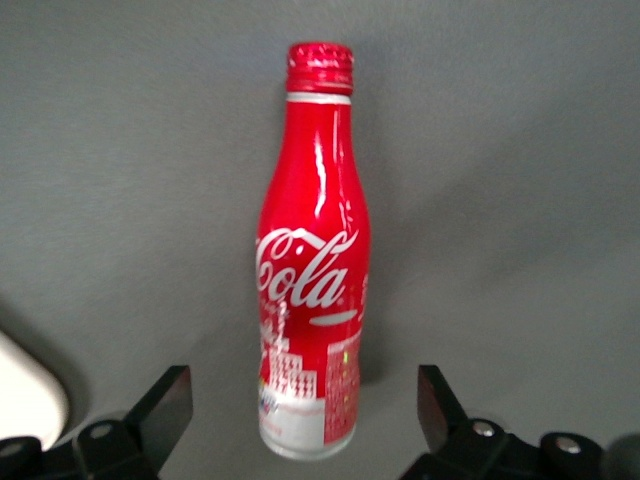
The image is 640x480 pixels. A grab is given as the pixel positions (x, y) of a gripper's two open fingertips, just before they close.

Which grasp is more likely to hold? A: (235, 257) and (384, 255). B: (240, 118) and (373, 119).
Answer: A

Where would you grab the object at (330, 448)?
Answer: [[234, 248], [386, 248]]

